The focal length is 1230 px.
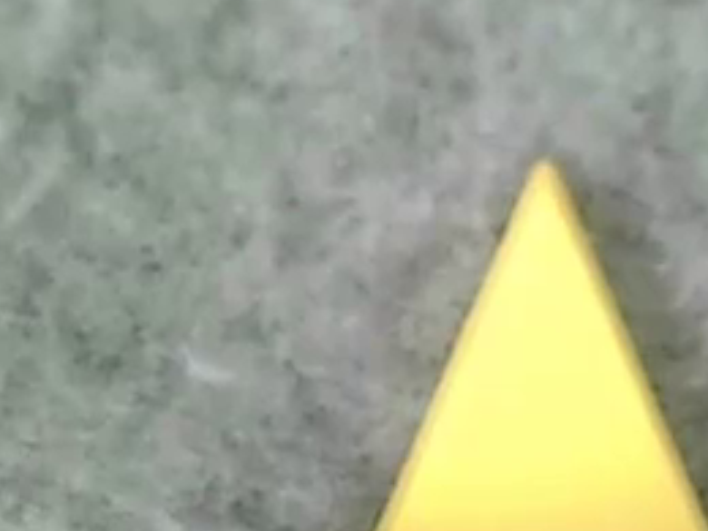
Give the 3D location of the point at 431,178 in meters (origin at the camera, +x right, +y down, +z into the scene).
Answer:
(0.006, -0.007, 0.095)

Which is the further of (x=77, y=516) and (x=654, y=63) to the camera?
(x=77, y=516)

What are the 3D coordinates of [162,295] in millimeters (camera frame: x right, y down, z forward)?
(-16, 2, 102)

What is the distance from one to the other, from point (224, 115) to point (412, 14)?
0.052ft

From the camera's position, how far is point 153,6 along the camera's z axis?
9.1cm

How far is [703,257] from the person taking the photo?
9.7 cm

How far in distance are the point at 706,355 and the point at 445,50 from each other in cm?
3.3

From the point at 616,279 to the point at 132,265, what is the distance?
0.04 m

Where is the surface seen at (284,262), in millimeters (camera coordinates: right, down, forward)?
(-6, 0, 99)

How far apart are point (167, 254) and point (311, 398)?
1.7cm

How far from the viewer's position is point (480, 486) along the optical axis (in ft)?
0.34

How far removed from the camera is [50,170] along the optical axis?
0.10 m

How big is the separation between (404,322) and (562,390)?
0.045 feet

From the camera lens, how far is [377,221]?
97mm

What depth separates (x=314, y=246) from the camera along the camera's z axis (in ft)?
0.32

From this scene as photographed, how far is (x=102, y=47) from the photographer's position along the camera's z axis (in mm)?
93

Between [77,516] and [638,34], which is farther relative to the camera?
[77,516]

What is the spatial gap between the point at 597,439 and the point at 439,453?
0.043ft

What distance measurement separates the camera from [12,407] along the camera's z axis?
10.9cm

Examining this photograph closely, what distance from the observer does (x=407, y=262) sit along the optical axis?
9.8 centimetres
